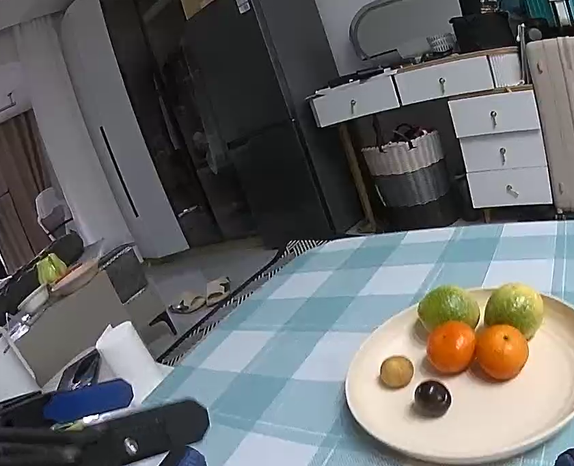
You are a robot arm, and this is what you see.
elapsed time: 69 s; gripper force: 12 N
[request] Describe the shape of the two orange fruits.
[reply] Round, like small balls.
[request] How far does the camera sit from the spot at pixel x=569, y=134?
[reply] ~1.38 metres.
[request] which one is more distant the cream plate at x=559, y=406 or the small brown fruit at x=396, y=372
[reply] The small brown fruit.
[request] Tell me the distance between the spot at pixel x=449, y=104 and the small brown fruit at x=396, y=372.
[reply] ~1.63 metres.
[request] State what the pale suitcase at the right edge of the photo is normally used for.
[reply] It is normally used for carrying clothes and belongings when travelling.
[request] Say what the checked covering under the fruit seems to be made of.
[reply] The checked covering seems to be made of fabric.
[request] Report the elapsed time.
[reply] The elapsed time is 69 s.
